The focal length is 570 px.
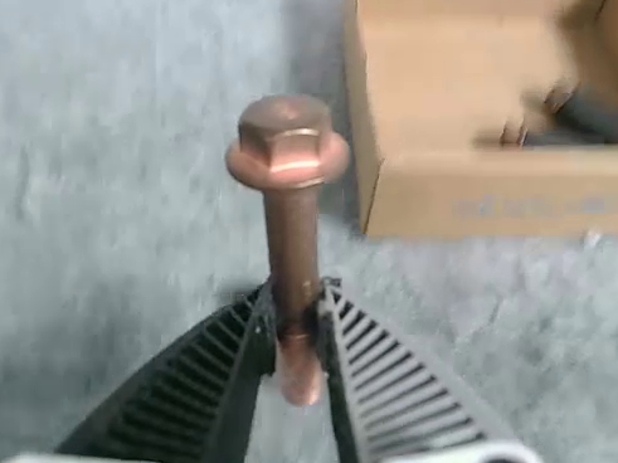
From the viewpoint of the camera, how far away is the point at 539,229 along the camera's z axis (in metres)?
0.24

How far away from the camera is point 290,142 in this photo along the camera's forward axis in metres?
0.09

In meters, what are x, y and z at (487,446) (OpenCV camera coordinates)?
(0.024, 0.029, 0.078)

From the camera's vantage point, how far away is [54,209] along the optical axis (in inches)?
9.89

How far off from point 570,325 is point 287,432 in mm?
120

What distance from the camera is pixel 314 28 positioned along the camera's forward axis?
0.33 meters

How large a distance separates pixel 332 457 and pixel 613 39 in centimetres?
26.6

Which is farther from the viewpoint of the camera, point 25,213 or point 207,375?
point 25,213

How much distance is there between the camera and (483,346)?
0.732 ft

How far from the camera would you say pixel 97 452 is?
8.3 cm

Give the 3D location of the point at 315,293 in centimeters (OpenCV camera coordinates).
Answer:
(0.1, 1.3, 12.0)

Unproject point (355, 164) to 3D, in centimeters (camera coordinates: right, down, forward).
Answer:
(2.1, -3.1, 26.1)

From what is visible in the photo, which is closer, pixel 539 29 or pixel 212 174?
pixel 212 174

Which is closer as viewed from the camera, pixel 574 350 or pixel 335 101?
pixel 574 350

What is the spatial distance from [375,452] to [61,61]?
11.48 inches

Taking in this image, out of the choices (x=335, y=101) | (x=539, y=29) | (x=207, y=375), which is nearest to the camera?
(x=207, y=375)

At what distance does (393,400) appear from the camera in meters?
0.09

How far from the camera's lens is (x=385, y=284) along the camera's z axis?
23.6cm

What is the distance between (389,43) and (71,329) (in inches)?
8.66

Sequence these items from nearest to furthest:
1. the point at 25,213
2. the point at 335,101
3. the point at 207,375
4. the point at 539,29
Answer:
the point at 207,375, the point at 25,213, the point at 335,101, the point at 539,29

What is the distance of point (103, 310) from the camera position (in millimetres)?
226

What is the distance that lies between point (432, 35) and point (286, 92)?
0.306 feet

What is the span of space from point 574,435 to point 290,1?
271 millimetres
